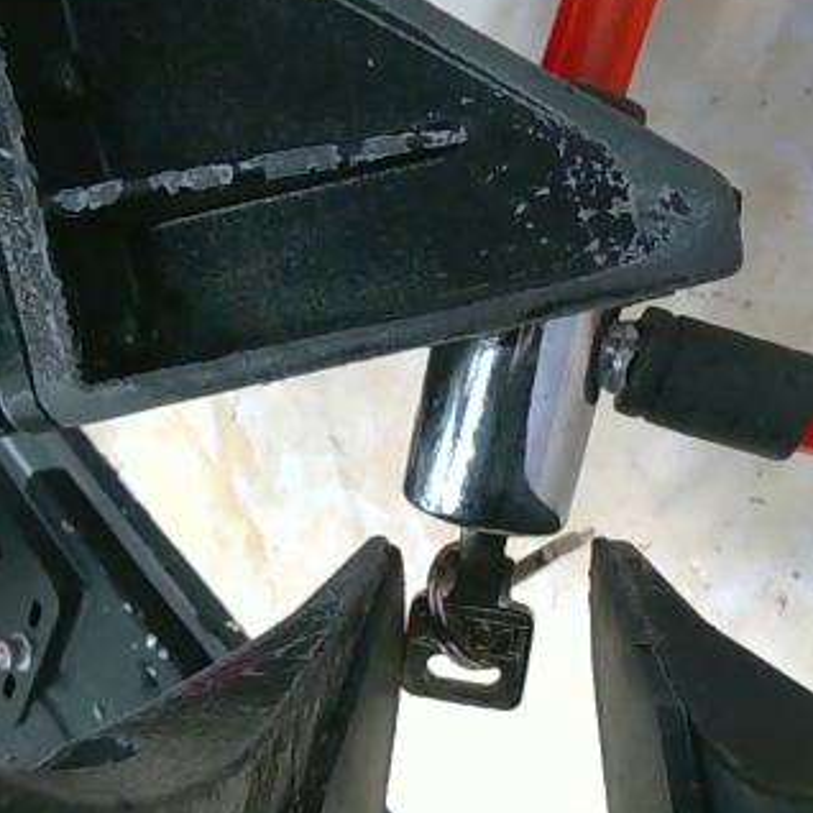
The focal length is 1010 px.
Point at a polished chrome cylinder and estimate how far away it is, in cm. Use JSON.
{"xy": [510, 400], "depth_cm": 13.1}
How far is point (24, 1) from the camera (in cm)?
11.1
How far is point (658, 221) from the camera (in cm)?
12.0
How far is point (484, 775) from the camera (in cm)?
24.0
